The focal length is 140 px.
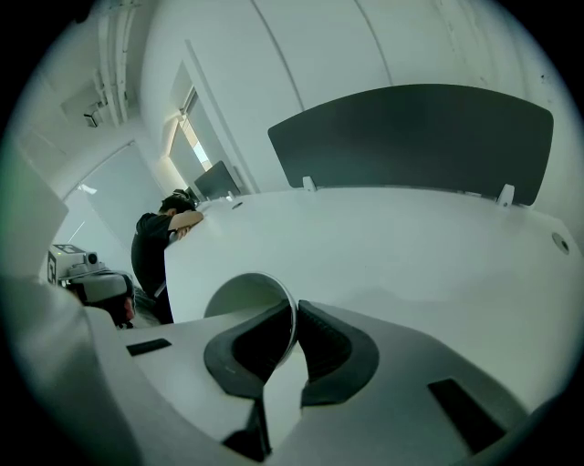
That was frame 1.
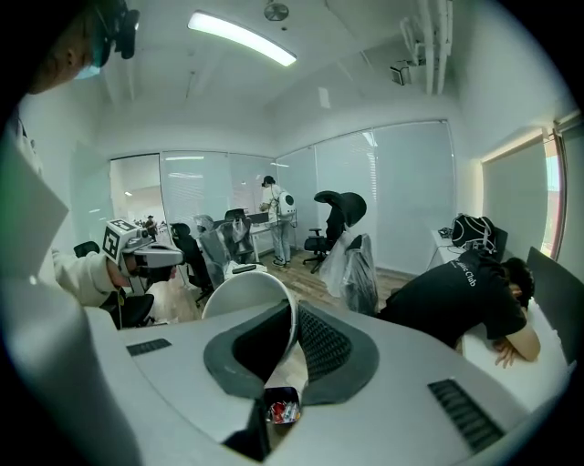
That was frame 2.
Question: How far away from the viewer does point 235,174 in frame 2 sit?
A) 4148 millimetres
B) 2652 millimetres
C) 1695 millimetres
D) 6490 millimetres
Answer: B

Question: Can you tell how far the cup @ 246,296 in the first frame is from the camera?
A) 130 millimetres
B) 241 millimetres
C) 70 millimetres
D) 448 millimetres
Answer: A

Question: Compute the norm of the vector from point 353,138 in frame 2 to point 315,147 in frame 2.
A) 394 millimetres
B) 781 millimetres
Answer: B

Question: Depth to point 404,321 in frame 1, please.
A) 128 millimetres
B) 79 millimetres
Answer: A

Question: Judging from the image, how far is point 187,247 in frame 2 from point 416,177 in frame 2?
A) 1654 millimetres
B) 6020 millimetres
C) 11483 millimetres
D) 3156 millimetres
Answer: D

